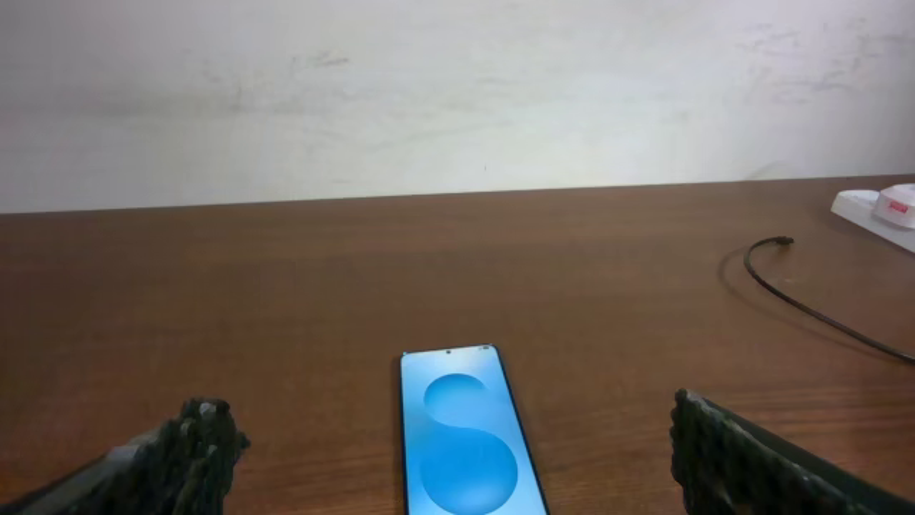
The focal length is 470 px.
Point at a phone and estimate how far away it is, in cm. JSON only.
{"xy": [468, 464], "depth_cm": 27.2}
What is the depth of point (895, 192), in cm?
51.0
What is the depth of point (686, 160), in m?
0.66
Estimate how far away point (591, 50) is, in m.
0.56
